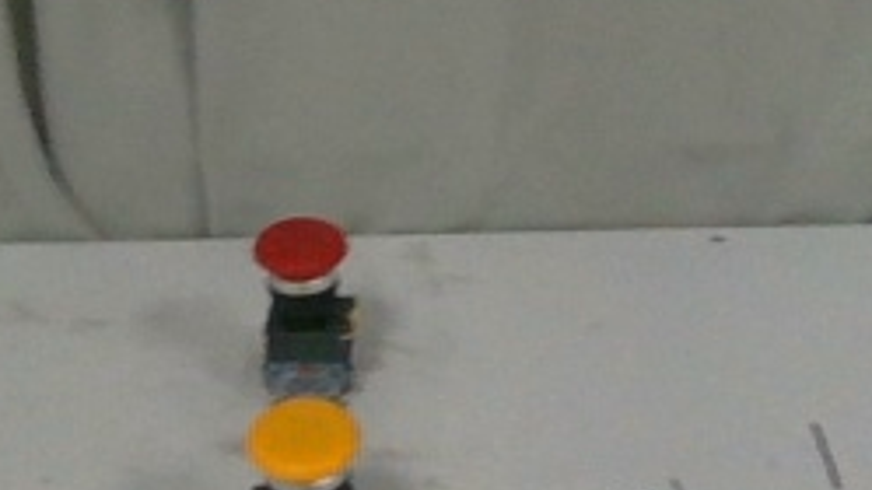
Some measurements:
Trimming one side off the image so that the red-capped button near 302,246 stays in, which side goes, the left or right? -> right
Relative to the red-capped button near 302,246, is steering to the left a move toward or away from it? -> toward
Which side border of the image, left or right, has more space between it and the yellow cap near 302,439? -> right
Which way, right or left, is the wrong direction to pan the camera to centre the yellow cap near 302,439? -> right
